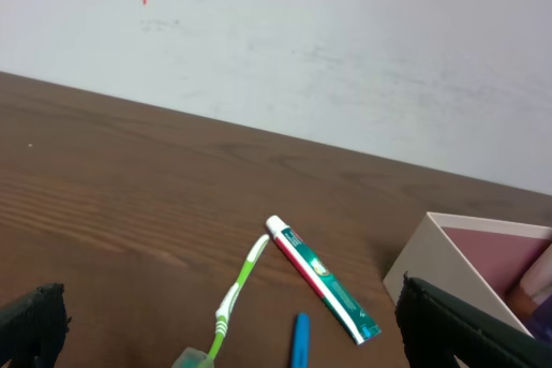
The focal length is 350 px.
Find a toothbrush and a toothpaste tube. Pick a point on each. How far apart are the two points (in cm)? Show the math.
Toothbrush: pixel (224, 312), depth ~ 27.7 cm
Toothpaste tube: pixel (343, 305), depth ~ 30.0 cm
Offset across the image ~ 10.3 cm
Depth offset = 30.0 - 27.7 = 2.3 cm
Distance = sqrt(offset across the image**2 + depth offset**2) = sqrt(10.3**2 + 2.3**2) = 10.6 cm
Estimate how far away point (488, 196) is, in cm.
56.8
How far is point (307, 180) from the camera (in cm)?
50.1
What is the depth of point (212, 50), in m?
0.567
